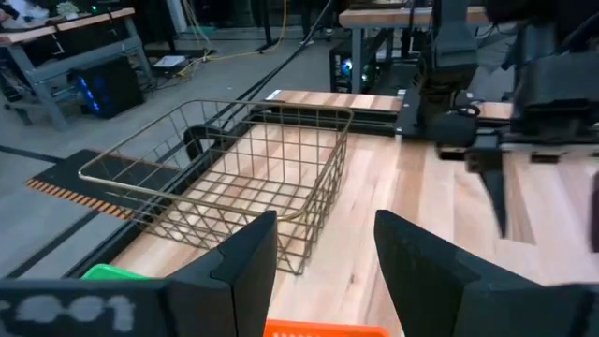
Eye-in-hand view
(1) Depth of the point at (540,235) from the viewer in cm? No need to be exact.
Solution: 36 cm
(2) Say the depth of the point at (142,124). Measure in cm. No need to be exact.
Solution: 276 cm
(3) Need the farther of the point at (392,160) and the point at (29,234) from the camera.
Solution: The point at (29,234)
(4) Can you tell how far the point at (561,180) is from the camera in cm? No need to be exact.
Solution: 43 cm
